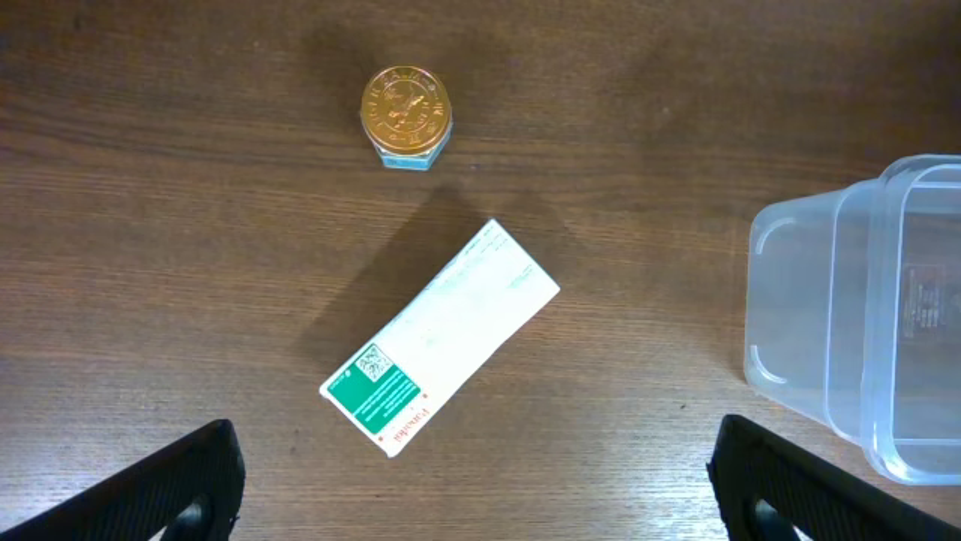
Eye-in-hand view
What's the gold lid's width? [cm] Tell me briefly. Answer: Approximately 3.9cm.
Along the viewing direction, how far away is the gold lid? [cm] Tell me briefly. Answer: Around 21.7cm.
